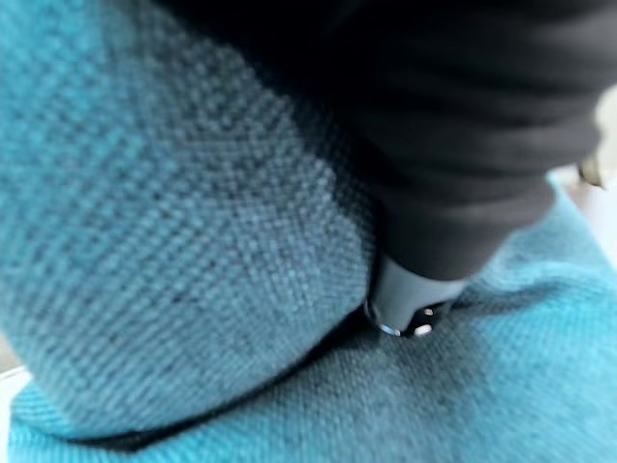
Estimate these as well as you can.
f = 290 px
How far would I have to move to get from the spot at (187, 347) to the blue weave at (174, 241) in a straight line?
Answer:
1.1 in.
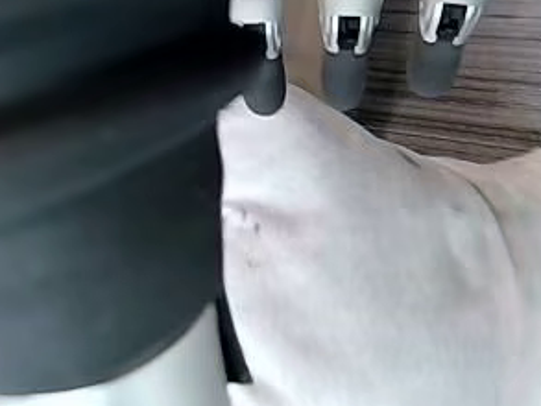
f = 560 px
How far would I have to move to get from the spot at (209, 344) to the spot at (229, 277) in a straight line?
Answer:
9.3 in.
